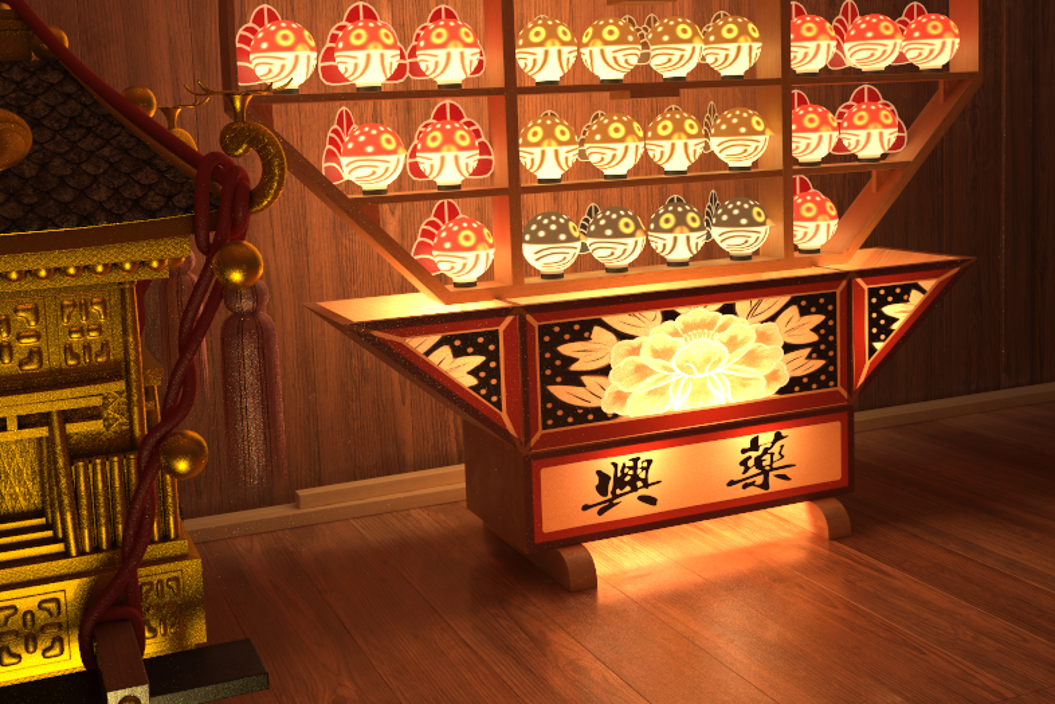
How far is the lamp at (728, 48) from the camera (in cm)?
286.2
